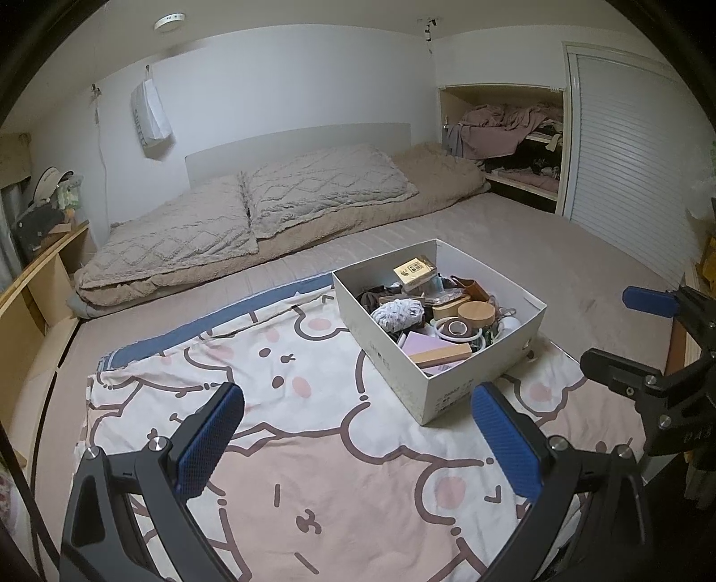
Between point column 377, row 477 and point column 478, row 397, the one that comes first in depth is point column 478, row 397.
From where the picture was taken, the white cardboard box at column 389, row 358 is about 38.6 cm away.
Between point column 354, row 215 and the cartoon-print blanket at column 313, row 448, the one lying at greater depth is point column 354, row 215.
Along the camera's viewing axis, point column 389, row 82 is 107.6 cm out.
